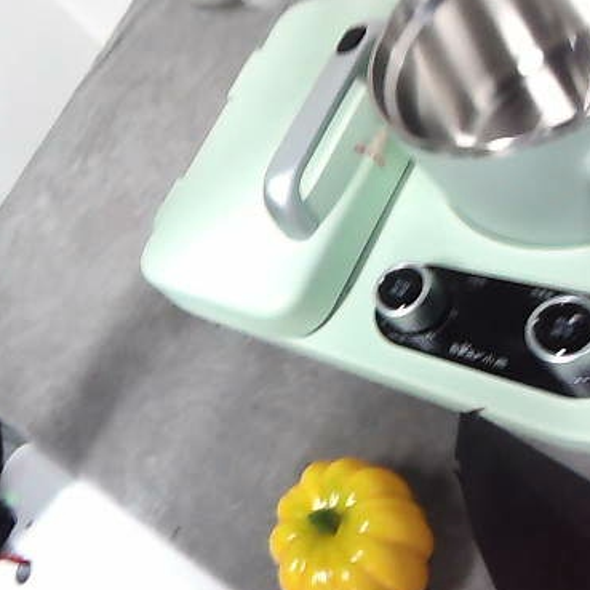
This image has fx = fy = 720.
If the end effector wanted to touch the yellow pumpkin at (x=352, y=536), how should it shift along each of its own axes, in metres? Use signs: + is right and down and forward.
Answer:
[+0.059, +0.175, +0.173]
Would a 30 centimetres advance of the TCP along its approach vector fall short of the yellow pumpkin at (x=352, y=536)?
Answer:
No
